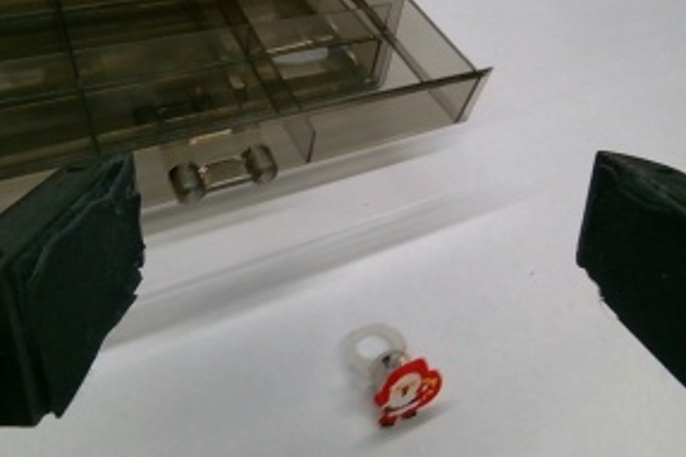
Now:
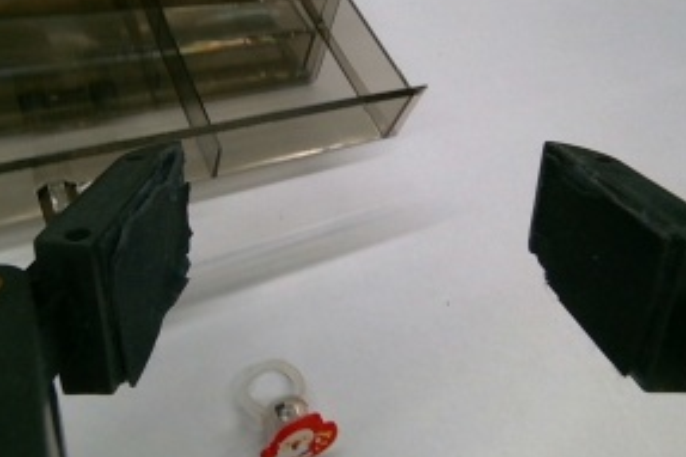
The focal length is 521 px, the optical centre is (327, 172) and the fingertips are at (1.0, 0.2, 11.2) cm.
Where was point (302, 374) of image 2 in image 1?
[402, 334]
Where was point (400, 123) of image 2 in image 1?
[470, 107]
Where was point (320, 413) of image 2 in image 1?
[425, 360]
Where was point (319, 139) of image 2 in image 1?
[394, 130]
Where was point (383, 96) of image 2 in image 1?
[451, 80]
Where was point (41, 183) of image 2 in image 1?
[171, 165]
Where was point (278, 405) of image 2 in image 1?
[385, 358]
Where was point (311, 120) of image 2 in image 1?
[385, 112]
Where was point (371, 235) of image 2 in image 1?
[452, 216]
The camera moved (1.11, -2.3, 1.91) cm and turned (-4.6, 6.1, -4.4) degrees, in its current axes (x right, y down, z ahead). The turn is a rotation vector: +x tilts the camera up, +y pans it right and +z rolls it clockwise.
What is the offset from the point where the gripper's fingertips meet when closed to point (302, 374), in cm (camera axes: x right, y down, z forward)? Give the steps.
Match in image 1: (402, 334)
Lens distortion: small
With the camera's turn undone = (402, 334) rotated by (4.6, -6.1, 4.4) degrees = (334, 291)
Parallax in y = 291 - 374 = -83 px
Pixels from centre = 291 - 172 = 119 px
Depth = (focal length × move down - pixels from centre × move ahead) / parallax = (521 × (-2.3) - 119 × 1.91) / (-83) = (-1198.3 - 227.29) / (-83) = -1425.59 / (-83) = 17.2 cm
Right of the camera = (x - centre x) × depth / focal length = (302 - 327) × 17.2 / 521 = -0.8 cm
Down from the camera = (y - centre y) × depth / focal length = (374 - 172) × 17.2 / 521 = 6.7 cm
From the fingertips = (right, down, depth) - fingertips = (-0.8, 6.7, 17.2) - (1.0, 0.2, 11.2) = (-1.8, 6.5, 6.0) cm
Is that point where the fingertips would close? no
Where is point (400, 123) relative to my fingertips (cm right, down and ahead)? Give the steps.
Match in image 1: (470, 107)
Lens distortion: small
With the camera's turn undone = (470, 107) rotated by (4.6, -6.1, 4.4) degrees = (419, 75)
Parallax in y = 75 - 123 = -48 px
Pixels from centre = 75 - 172 = -97 px
Depth = (focal length × move down - pixels from centre × move ahead) / parallax = (521 × (-2.3) - (-97) × 1.91) / (-48) = (-1198.3 - (-185.27)) / (-48) = -1013.03 / (-48) = 21.1 cm
Right of the camera = (x - centre x) × depth / focal length = (400 - 327) × 21.1 / 521 = 3.0 cm
Down from the camera = (y - centre y) × depth / focal length = (123 - 172) × 21.1 / 521 = -2.0 cm
From the fingertips = (right, down, depth) - fingertips = (3.0, -2.0, 21.1) - (1.0, 0.2, 11.2) = (2.0, -2.2, 9.9) cm
Is that point where the fingertips would close? no
